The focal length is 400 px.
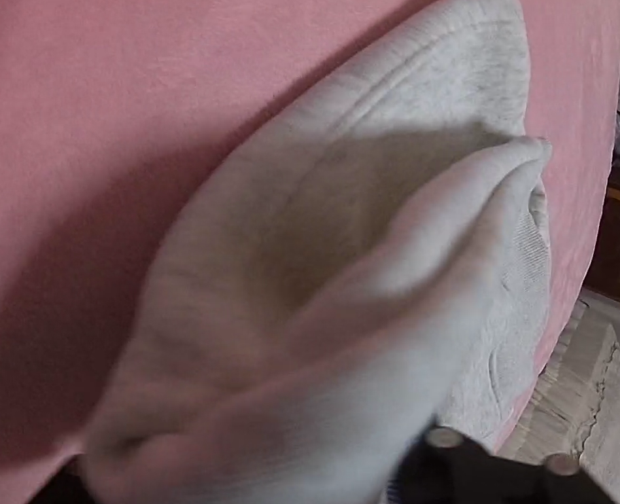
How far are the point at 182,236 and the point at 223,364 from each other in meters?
0.034

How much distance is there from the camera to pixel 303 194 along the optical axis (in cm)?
12.0

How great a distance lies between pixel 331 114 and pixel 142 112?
57 mm

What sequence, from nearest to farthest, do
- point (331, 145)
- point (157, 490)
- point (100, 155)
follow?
point (157, 490), point (100, 155), point (331, 145)

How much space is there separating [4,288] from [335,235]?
98 millimetres

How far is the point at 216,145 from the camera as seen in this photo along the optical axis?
0.110 metres

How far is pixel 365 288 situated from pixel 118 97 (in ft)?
0.258

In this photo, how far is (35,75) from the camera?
6.9 centimetres

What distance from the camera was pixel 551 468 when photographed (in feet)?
0.221

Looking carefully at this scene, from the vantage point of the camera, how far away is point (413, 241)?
11.1 cm

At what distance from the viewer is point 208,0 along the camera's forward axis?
91mm

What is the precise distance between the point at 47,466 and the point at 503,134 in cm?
24.4

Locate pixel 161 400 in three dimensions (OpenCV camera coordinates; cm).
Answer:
(-3.4, 3.3, 8.2)

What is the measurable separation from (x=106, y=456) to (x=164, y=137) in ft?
0.261

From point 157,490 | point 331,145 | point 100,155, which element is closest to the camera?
point 157,490

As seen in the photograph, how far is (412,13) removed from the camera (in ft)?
0.481

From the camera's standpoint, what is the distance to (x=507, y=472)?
7.2 cm

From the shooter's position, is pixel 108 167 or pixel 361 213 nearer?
pixel 108 167

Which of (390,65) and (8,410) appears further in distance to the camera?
(390,65)

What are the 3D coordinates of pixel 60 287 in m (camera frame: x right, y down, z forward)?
(-0.065, 0.008, 0.089)

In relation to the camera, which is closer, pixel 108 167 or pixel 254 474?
pixel 254 474

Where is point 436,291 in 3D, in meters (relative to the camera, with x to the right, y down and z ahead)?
(0.035, 0.011, 0.107)

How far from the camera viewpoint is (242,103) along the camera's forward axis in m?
0.111
